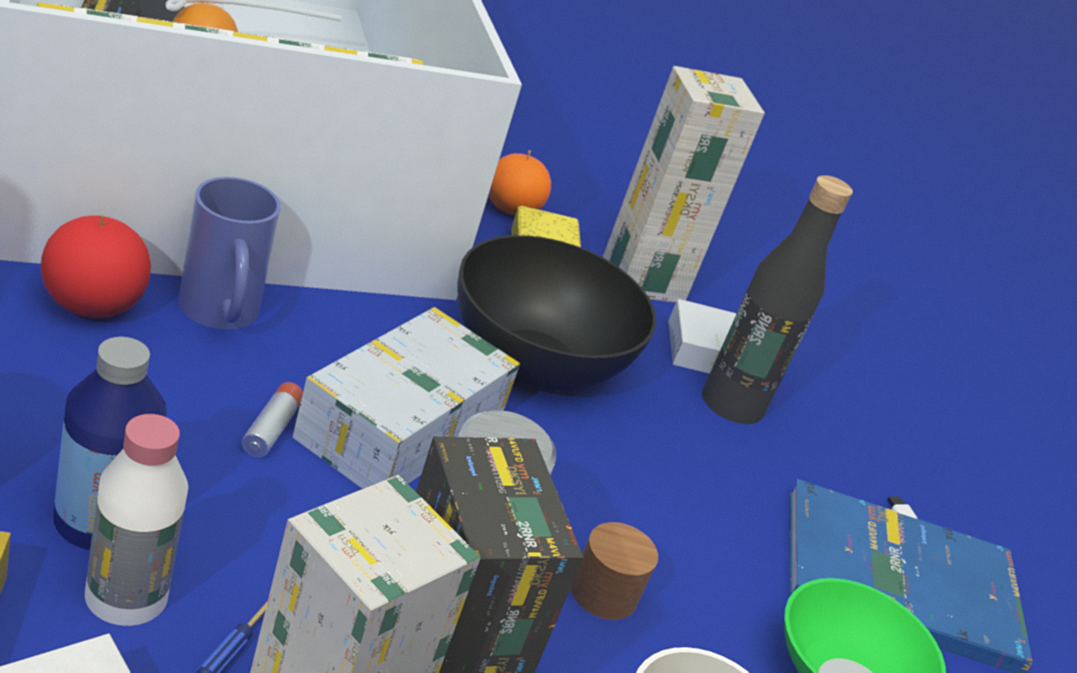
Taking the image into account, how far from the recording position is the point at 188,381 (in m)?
1.04

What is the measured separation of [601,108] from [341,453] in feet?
2.56

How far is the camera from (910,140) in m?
1.85

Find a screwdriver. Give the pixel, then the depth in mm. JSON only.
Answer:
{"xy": [230, 646], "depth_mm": 840}

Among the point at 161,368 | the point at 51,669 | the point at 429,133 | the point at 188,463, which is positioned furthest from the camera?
the point at 429,133

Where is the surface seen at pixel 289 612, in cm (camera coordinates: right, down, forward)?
(-12.9, 14.3, 70.3)

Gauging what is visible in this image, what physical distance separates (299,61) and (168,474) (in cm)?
39.2

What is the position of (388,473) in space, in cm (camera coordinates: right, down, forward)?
(-10.8, 9.8, 98.0)

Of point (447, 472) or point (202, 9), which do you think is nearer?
point (447, 472)

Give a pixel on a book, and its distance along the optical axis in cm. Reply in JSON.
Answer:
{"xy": [914, 572], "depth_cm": 108.0}

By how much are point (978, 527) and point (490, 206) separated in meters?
0.56

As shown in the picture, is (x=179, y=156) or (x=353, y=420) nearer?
(x=353, y=420)

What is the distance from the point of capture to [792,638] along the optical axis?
946 millimetres

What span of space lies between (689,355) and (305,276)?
1.157 feet

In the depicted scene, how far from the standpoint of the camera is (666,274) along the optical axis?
1.31 meters

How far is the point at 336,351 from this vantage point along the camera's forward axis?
1125 millimetres

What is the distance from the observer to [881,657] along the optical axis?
100.3 cm

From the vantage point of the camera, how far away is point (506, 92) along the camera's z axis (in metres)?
1.11

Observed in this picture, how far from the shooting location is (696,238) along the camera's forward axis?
50.97 inches
